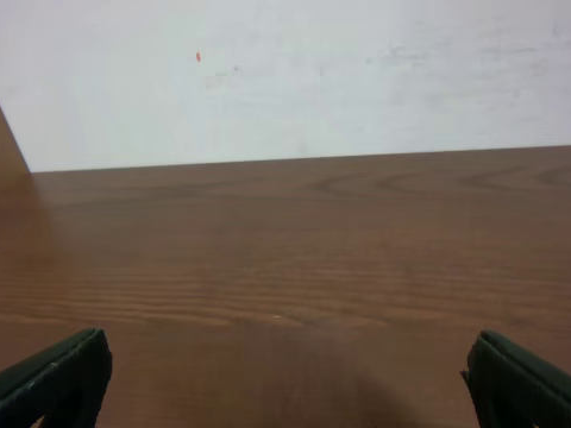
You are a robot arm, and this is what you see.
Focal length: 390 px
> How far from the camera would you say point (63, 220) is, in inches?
Approx. 20.6 in
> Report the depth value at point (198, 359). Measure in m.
Approx. 0.303 m
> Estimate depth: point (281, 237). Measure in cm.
Approx. 43.7 cm
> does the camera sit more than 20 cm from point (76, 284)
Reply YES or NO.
YES
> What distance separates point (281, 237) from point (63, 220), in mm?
Approx. 310 mm
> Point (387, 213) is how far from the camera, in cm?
Approx. 45.8 cm
